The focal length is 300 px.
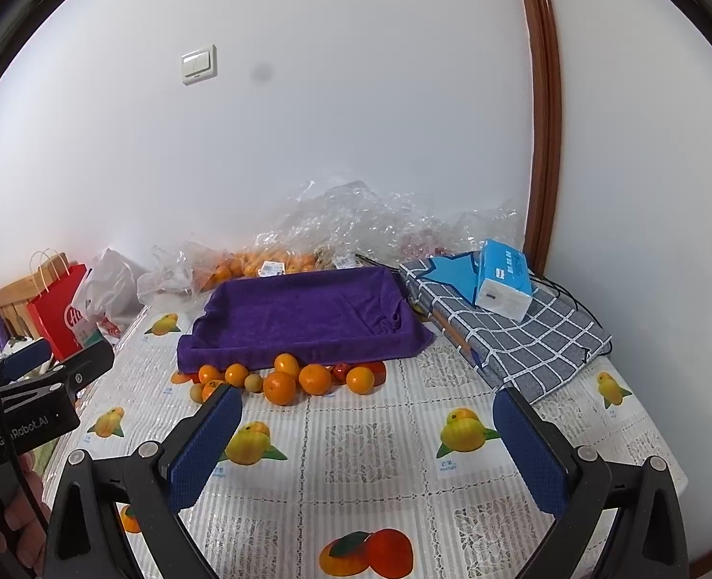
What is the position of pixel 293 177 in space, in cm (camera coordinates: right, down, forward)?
(-14.1, -25.2, 62.9)

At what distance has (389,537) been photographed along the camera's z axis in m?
0.196

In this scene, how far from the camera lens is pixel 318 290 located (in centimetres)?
56.3

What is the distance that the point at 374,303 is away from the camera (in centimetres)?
51.1

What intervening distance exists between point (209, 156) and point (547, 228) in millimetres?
845

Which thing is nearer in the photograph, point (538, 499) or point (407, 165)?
point (538, 499)

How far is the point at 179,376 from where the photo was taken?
0.384 metres

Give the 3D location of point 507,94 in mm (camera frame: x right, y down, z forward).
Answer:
(351, -468, 526)

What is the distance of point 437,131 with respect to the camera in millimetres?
582

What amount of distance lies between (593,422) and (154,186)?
3.263 feet

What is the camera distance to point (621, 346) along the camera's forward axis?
42.7 centimetres

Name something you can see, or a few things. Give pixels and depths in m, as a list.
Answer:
- purple towel [303,314]: 0.503 m
- blue tissue pack [502,278]: 0.421 m

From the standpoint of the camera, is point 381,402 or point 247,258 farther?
point 247,258

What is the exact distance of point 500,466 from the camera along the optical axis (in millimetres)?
243

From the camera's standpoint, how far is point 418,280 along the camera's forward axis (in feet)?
1.583

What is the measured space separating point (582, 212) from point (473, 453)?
0.577 meters

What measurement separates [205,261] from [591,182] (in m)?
0.854
